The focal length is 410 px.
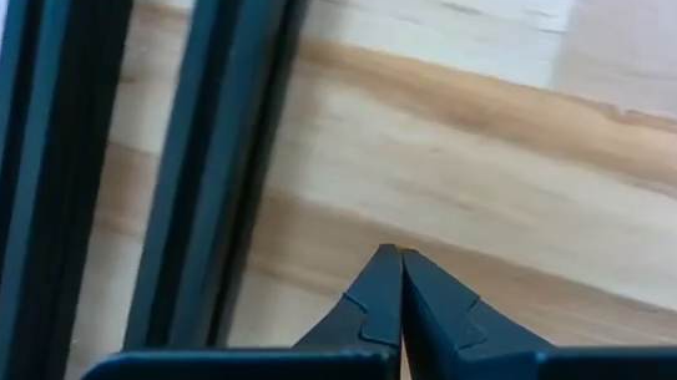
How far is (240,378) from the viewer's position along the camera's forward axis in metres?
0.04

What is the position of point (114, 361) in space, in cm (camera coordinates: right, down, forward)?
(-2.0, 1.5, 3.6)

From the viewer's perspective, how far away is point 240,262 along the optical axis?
4.53 inches

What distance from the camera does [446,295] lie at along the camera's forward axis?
75mm

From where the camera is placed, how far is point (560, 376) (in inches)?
1.34

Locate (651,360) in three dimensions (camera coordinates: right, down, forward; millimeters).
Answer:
(27, 15, 33)

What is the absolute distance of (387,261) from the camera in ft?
0.31

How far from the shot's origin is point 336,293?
0.355 ft

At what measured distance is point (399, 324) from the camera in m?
0.07

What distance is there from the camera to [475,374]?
0.05 m

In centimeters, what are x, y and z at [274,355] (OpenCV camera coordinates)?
(-0.6, 1.4, 3.5)

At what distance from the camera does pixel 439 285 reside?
0.08 metres
